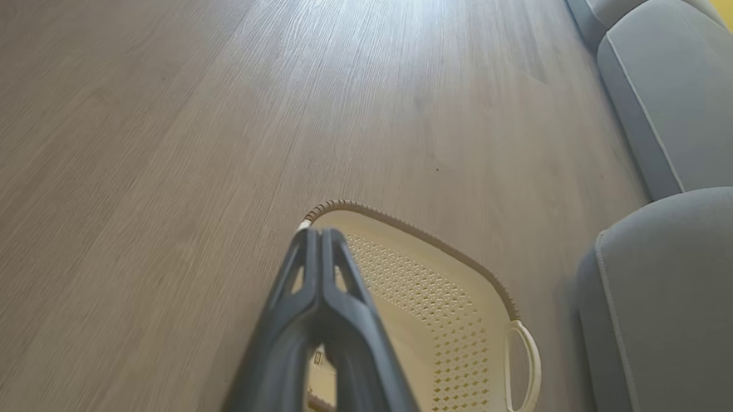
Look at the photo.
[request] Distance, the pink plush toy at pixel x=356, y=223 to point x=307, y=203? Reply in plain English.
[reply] I don't see any pink plush toy in this image.
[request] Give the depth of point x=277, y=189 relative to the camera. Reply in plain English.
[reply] 632 mm, roughly.
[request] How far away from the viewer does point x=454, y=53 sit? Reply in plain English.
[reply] It's roughly 1148 mm from the lens.
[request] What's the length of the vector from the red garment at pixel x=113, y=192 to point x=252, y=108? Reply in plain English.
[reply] I don't see a red garment.
